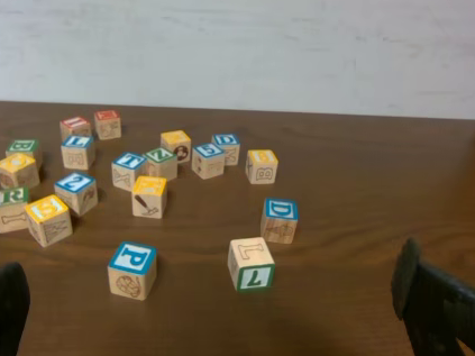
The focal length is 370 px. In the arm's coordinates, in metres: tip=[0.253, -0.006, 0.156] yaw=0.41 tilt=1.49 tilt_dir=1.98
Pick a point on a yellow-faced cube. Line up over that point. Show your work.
Yellow-faced cube: at (48, 211)
Where the gripper would land: below the image
Gap right in the image ≈ -0.138 m
Gap up in the image ≈ 0.193 m
Image right, in the arm's axes = (cos(yaw), sin(yaw)) = (cos(0.41), sin(0.41)) = (0.917, 0.399)
Image up, in the arm's axes = (-sin(yaw), cos(yaw)) = (-0.399, 0.917)
Move = gap right × image right + gap up × image up = -0.138 × (0.917, 0.399) + 0.193 × (-0.399, 0.917) = (-0.204, 0.122) m
Target = tip + move = (0.253, -0.006) + (-0.204, 0.122) = (0.049, 0.116) m
Distance to move = √((-0.204)² + 0.122²) = 0.238 m
Lined up before moving (within 0.02 m)? 0.238 ≥ 0.02, so no
